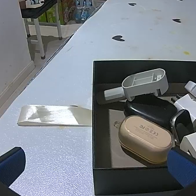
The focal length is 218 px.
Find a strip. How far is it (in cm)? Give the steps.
Position in the image: (54, 115)
Edges: (19, 115), (91, 116)
Size in the image = sqrt((91 - 19)^2 + (116 - 115)^2) = 72 px
Real size: about 11.2 cm
Distance = focal length * real size / size in the image = 218 * 11.2 / 72 = 33.9 cm
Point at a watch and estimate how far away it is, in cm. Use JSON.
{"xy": [183, 123], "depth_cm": 27.3}
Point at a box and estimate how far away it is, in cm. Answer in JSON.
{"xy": [155, 180], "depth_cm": 21.4}
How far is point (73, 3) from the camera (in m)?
2.198
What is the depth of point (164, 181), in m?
0.217
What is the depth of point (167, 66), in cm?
32.0
